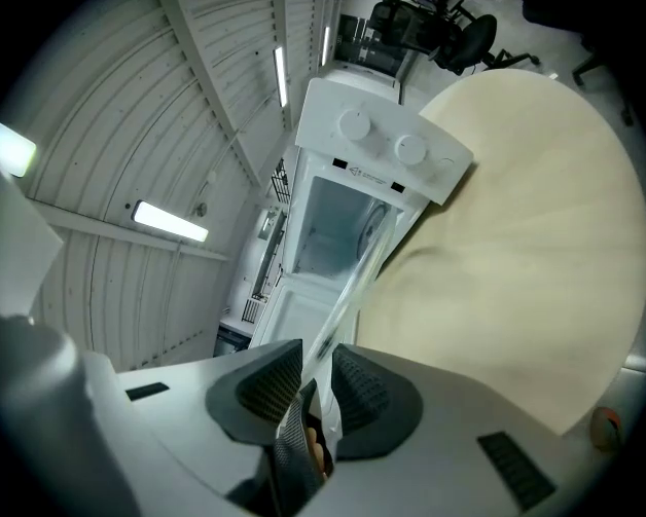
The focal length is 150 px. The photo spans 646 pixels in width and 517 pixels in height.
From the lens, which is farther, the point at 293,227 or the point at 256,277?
the point at 256,277

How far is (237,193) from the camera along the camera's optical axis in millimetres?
3009

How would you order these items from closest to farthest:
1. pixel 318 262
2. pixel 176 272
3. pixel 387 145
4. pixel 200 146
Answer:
pixel 387 145 → pixel 318 262 → pixel 200 146 → pixel 176 272

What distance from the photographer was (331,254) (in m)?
0.58

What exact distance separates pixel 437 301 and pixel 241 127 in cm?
334.3

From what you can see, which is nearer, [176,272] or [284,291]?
[284,291]

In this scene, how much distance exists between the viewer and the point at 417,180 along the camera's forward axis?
0.652 feet

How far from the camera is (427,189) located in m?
0.20

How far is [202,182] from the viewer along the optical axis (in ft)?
6.31

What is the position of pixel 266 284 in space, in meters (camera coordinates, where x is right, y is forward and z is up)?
(-1.233, 3.273, -0.563)

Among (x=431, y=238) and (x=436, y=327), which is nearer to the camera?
(x=436, y=327)

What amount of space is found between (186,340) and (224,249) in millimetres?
2173

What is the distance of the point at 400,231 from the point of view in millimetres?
299

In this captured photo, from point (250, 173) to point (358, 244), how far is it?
3.58 meters

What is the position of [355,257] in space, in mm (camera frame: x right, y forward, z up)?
(112, 535, 4)

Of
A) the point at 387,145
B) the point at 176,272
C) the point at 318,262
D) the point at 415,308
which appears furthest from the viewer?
the point at 176,272

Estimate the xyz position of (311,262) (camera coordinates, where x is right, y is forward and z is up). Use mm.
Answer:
(-39, 510, -14)

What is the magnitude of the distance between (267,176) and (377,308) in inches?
166.74

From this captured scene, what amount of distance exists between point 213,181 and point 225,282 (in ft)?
7.40

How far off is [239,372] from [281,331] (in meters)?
0.34

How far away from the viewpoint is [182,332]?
7.096 feet

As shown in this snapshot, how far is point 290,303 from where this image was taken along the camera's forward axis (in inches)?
16.04

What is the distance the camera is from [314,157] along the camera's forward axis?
0.23 m
